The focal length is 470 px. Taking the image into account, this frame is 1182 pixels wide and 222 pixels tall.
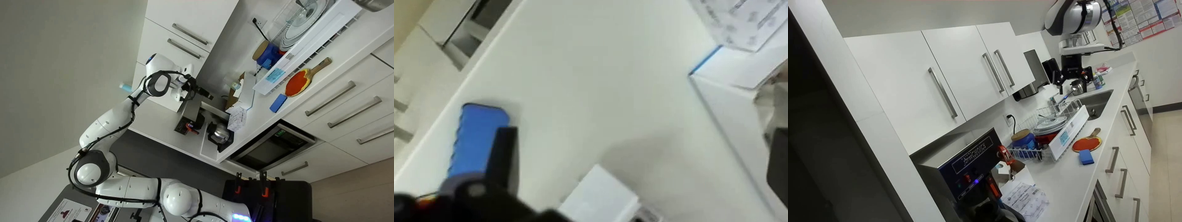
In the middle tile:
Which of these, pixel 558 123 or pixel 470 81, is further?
pixel 558 123

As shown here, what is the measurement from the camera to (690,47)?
2.138ft

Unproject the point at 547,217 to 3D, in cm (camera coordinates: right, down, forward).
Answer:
(-0.9, 2.2, 9.8)

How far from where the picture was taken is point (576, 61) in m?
0.577

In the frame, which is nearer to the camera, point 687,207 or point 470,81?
point 470,81

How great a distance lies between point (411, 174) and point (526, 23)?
21.8cm

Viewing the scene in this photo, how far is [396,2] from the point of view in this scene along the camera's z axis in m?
1.272

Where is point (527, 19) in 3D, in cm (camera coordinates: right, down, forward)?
(-7.5, -10.7, 53.4)

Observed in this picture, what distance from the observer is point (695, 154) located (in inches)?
27.94

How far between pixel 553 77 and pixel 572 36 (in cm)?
5.6

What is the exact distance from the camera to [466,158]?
0.527m

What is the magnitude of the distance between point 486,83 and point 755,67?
1.082 ft

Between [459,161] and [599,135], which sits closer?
[459,161]

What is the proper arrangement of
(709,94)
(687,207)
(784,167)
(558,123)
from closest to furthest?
(784,167)
(558,123)
(709,94)
(687,207)

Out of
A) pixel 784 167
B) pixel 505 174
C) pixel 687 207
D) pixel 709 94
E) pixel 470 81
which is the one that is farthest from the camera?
pixel 687 207

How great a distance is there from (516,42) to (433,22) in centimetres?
62.6

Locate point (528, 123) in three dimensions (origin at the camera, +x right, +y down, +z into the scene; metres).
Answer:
(-0.077, 0.015, 0.570)

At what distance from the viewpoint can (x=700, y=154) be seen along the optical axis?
2.344ft

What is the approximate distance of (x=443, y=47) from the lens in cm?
90.0

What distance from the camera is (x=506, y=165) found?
12.8 cm

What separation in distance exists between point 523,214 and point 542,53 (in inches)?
18.29

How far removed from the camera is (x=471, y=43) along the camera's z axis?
87.3 cm

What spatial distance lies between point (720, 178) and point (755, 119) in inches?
7.31
